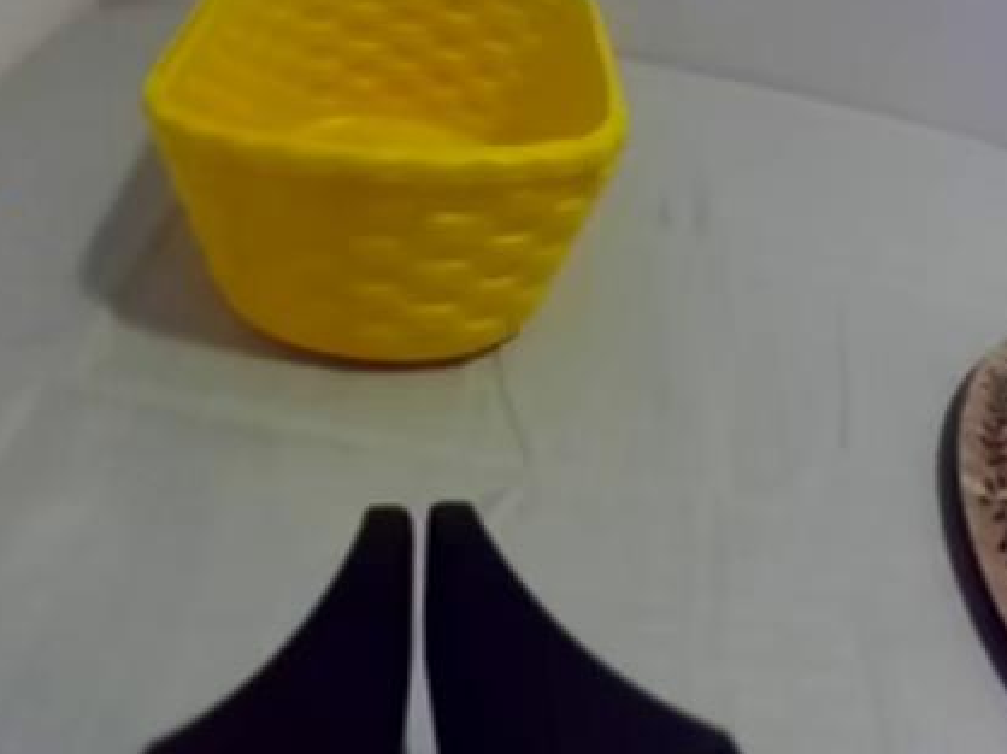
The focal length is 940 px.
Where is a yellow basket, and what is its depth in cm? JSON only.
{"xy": [393, 271], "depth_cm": 36.0}
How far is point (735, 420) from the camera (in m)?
0.404
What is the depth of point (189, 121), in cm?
32.9
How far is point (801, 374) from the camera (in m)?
0.428
